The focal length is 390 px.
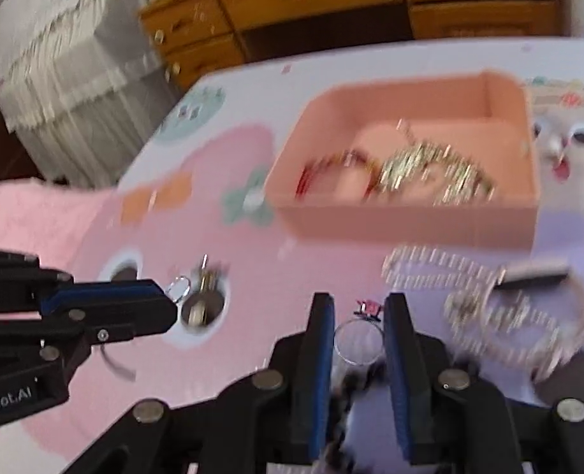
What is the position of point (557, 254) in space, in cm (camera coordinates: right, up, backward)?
(15.7, -1.4, -19.5)

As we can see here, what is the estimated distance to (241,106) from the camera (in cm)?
45.2

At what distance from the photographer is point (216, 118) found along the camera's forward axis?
1.509 ft

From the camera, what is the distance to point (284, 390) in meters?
0.083

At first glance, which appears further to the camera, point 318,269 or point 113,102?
point 113,102

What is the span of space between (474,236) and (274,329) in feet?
0.457

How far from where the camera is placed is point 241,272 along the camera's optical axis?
11.55 inches

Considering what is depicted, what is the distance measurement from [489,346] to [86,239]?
1.417 feet

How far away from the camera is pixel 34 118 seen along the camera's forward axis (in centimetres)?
162.0

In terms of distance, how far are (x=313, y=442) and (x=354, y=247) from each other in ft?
0.649

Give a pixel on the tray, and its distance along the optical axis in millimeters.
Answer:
(406, 223), 224 millimeters

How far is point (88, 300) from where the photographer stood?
0.140 meters

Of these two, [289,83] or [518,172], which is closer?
[518,172]

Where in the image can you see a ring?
[356, 338]

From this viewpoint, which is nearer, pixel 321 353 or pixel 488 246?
pixel 321 353

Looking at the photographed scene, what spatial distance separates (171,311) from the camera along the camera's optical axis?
168mm

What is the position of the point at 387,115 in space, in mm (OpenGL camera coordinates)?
(80, 104, -315)

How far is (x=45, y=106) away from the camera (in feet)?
4.877

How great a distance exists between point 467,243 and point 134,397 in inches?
10.28
